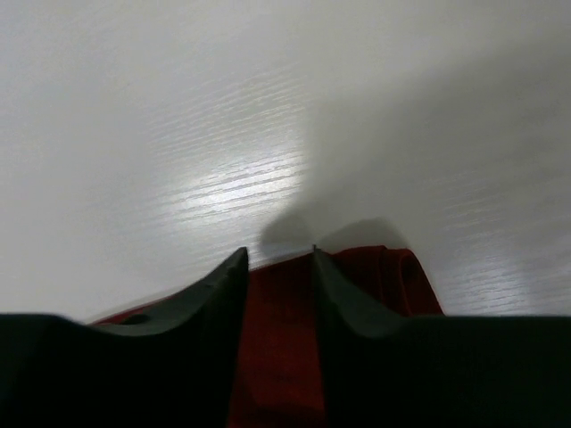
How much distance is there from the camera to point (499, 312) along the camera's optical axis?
14.1cm

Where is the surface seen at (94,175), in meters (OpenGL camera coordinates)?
(-0.096, 0.017, -0.167)

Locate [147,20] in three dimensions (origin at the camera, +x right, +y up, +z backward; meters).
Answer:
(-0.059, 0.078, -0.141)

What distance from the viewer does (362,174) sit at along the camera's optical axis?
13.9cm

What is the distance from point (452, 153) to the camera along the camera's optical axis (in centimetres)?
12.9

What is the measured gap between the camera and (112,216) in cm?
17.2

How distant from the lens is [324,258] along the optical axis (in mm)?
130

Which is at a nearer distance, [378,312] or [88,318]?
[378,312]

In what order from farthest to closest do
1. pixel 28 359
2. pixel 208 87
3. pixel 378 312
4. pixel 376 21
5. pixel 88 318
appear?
1. pixel 88 318
2. pixel 208 87
3. pixel 376 21
4. pixel 378 312
5. pixel 28 359

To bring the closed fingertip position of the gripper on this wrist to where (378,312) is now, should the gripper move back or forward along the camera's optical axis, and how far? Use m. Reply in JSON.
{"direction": "back", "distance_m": 0.068}

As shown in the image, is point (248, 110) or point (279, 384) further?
point (279, 384)

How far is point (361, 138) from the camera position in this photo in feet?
0.44

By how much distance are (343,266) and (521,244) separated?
0.223ft

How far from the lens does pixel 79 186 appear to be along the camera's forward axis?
17.1 cm

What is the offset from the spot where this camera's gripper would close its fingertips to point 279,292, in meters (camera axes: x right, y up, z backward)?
(0.000, -0.018, -0.011)

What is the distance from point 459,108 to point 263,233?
0.09 metres

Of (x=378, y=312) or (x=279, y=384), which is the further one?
(x=279, y=384)

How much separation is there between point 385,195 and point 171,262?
0.348 feet

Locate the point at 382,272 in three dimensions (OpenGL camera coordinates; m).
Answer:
(0.035, -0.024, -0.139)

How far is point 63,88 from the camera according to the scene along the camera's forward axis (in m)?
0.16

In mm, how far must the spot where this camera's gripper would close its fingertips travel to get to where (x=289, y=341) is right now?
45

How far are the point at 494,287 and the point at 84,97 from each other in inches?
7.67

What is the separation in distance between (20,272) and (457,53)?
243 mm

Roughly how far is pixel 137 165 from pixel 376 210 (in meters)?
0.11

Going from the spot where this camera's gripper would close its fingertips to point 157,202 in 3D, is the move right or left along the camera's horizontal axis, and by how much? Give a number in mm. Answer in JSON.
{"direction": "left", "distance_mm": 58}

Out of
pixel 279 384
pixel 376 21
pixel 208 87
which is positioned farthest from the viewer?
pixel 279 384

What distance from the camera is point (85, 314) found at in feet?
0.64
